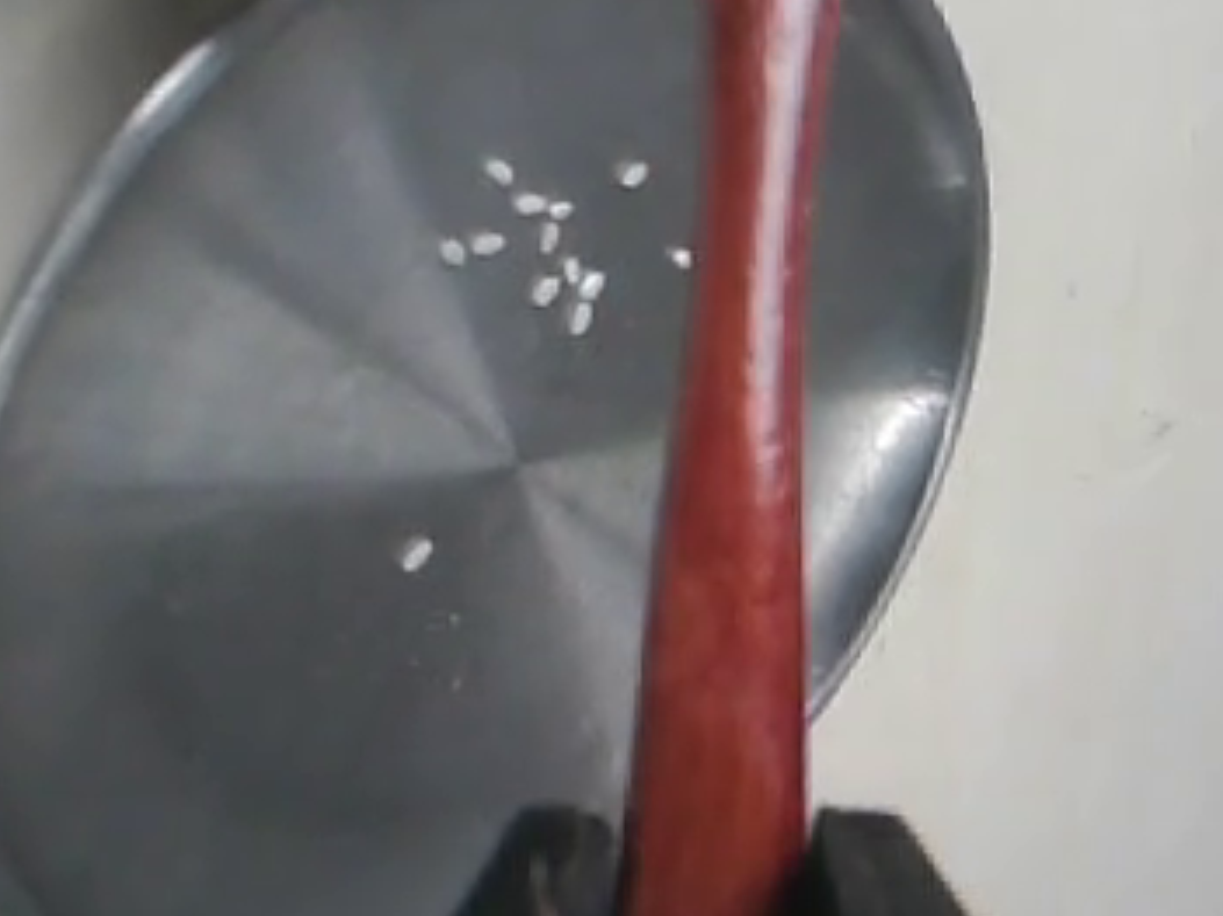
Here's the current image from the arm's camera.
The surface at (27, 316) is 15 millimetres above the table.
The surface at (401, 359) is 0 millimetres above the table.
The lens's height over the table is 190 millimetres.
